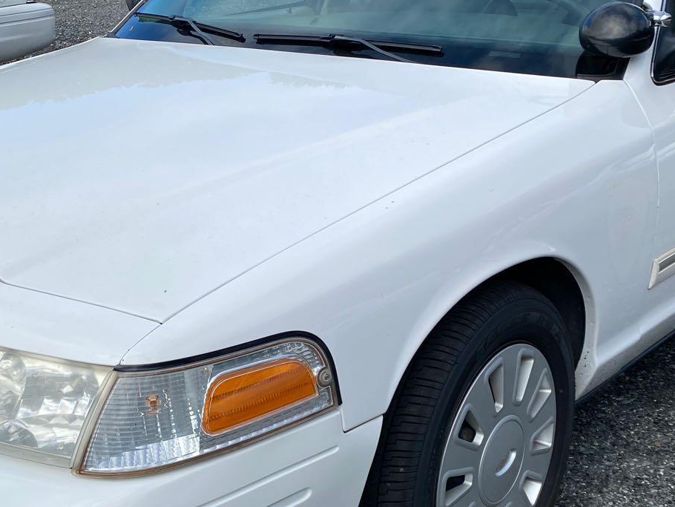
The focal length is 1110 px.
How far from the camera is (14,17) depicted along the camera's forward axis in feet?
26.3

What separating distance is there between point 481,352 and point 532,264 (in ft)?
1.08

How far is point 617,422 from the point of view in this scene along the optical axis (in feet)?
11.5

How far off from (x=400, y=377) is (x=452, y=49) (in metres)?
1.11

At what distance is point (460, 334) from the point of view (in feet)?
7.34

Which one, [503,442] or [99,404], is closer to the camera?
[99,404]

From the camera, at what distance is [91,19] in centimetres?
1261

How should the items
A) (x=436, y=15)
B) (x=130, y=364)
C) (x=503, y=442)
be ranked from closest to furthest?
(x=130, y=364) → (x=503, y=442) → (x=436, y=15)

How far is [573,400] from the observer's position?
2730mm

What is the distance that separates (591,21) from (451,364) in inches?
40.4

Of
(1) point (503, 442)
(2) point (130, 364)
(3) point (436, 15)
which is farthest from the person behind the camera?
(3) point (436, 15)

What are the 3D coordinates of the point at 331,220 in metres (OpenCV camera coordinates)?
(-0.01, -0.06, 2.07)

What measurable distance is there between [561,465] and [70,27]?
10.1m

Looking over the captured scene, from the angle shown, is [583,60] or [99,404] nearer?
[99,404]

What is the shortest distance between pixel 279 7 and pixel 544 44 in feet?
2.91

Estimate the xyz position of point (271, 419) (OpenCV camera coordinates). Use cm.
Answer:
(-11, 28, 188)

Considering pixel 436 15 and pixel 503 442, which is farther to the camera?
pixel 436 15

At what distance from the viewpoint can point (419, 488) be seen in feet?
7.11

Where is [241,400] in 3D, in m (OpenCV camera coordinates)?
(-0.16, 0.25, 1.84)

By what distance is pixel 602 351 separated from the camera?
2807mm

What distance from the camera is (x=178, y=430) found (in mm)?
1782

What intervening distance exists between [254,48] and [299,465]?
157 cm

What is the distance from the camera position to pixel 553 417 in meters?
2.64
